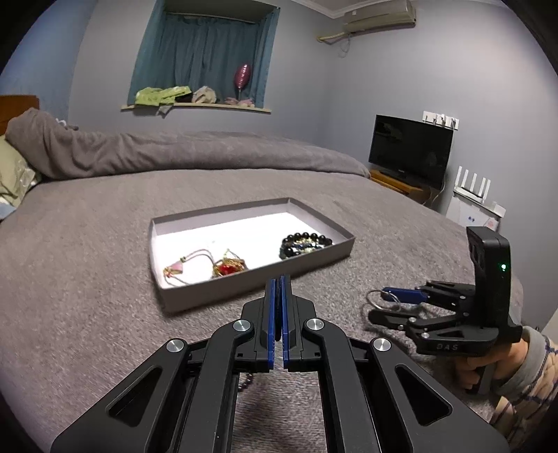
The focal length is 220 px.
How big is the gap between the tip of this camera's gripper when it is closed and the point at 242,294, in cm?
13.1

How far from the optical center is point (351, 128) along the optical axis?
203.0cm

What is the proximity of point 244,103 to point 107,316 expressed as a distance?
2.525 m

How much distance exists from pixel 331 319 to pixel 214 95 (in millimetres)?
2534

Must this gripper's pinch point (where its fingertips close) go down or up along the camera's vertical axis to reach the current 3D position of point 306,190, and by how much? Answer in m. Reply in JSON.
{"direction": "up", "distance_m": 0.157}

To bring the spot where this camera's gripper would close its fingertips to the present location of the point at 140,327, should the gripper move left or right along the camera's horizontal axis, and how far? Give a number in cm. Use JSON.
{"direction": "left", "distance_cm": 14.7}

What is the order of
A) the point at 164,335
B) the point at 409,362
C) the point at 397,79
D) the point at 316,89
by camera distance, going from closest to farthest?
the point at 409,362, the point at 164,335, the point at 397,79, the point at 316,89

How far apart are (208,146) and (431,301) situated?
0.841 meters

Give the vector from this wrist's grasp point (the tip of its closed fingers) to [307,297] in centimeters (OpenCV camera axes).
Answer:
(3.4, 4.6, 11.7)

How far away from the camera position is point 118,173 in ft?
2.035

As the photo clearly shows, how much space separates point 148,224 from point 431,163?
1.637m

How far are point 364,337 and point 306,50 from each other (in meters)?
2.875

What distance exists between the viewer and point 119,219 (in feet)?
1.191

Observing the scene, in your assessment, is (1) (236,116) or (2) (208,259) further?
(1) (236,116)

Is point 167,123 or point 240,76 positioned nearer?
point 167,123

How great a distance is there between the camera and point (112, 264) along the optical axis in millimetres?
244

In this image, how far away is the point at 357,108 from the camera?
189.7cm

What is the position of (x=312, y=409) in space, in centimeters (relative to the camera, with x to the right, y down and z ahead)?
(2.7, 14.7, 13.0)

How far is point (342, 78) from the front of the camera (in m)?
1.974

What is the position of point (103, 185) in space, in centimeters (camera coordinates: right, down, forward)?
(-57.6, -14.6, 51.6)

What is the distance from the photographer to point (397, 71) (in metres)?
1.361

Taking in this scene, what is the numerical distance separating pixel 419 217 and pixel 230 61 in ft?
9.417

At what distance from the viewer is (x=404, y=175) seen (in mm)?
1422

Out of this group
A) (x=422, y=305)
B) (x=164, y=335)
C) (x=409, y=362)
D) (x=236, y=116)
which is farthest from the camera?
(x=236, y=116)

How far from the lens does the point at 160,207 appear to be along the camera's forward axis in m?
0.440

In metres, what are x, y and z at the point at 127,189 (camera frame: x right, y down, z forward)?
(-0.457, -0.124, 0.520)
